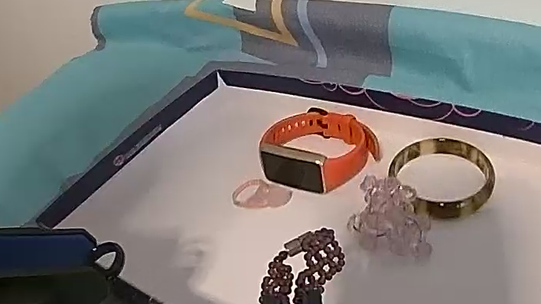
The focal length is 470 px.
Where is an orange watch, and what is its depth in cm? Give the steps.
Location: (285, 165)
Edge pixels: (263, 170), (372, 131)
Apparent span = sqrt((372 - 263)^2 + (170 - 131)^2) = 116 px
True span ≈ 7.0 cm
Depth = focal length * true span / apparent span = 470 * 7.0 / 116 = 28.4 cm
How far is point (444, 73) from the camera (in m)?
0.35
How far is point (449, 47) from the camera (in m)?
0.34
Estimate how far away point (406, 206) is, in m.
0.23
